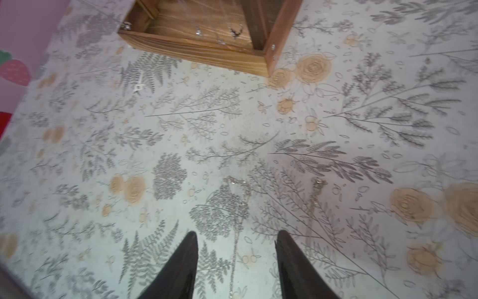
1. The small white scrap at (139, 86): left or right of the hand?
left
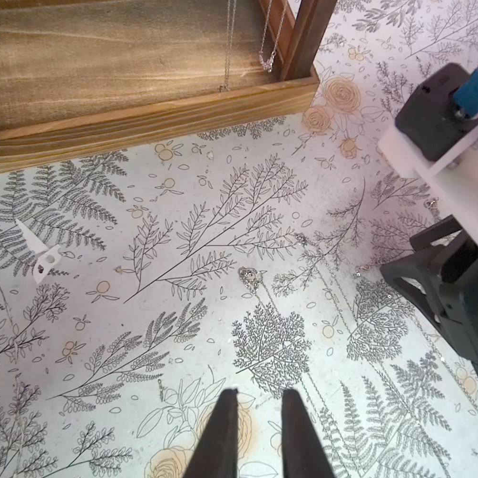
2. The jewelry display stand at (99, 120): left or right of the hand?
left
